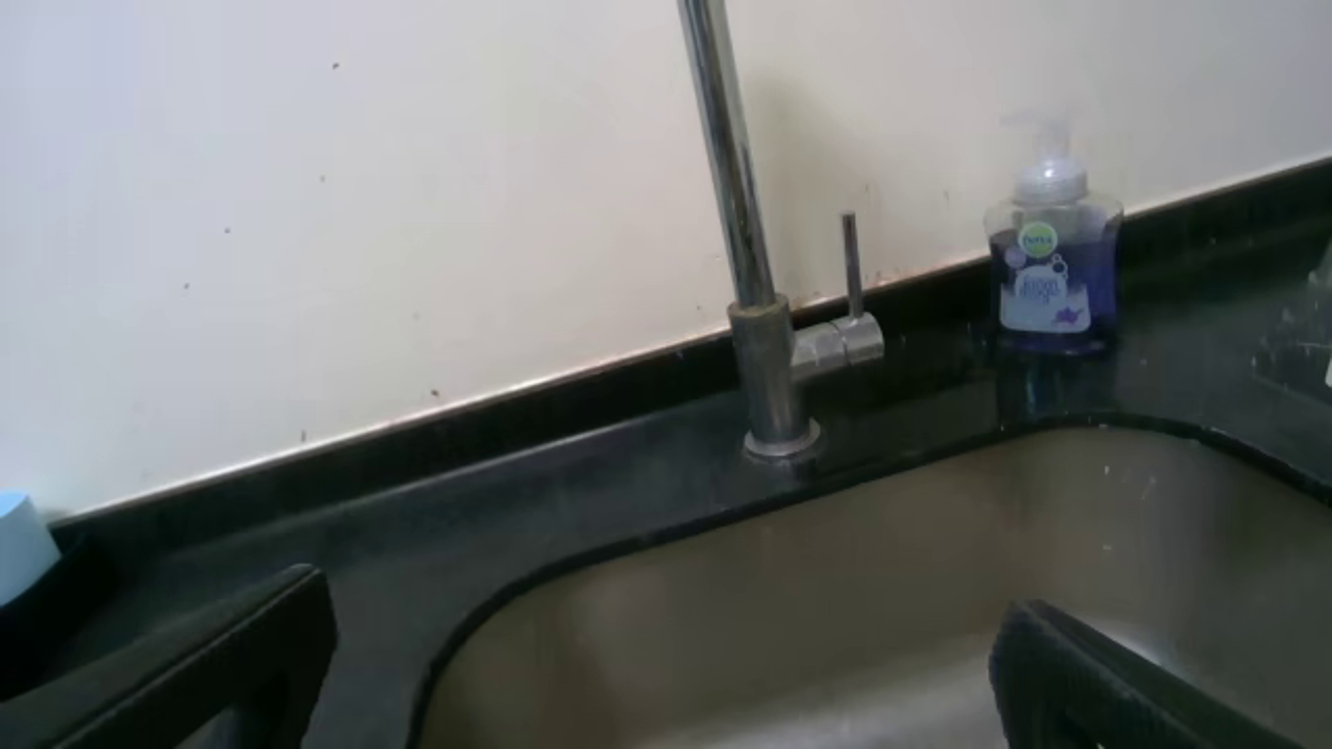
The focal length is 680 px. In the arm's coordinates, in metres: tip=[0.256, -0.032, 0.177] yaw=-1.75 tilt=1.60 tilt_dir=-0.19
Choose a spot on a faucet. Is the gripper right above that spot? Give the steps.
Faucet: at (783, 354)
Going straight down, the gripper lands: below the image
Offset right in the image: about 0.040 m
Offset up in the image: about 0.313 m
Image right, in the arm's axes = (cos(yaw), sin(yaw)) = (cos(-1.75), sin(-1.75)) = (-0.178, -0.984)
Image up, in the arm's axes = (-sin(yaw), cos(yaw)) = (0.984, -0.178)
Move = offset right * image right + offset up * image up = 0.040 * (-0.178, -0.984) + 0.313 * (0.984, -0.178) = (0.301, -0.095) m
Goal = tip + move = (0.256, -0.032) + (0.301, -0.095) = (0.557, -0.127) m
Distance to move = sqrt(0.301^2 + (-0.095)^2) = 0.316 m
Lined up (within 0.02 m)? 0.316 >= 0.02, so no
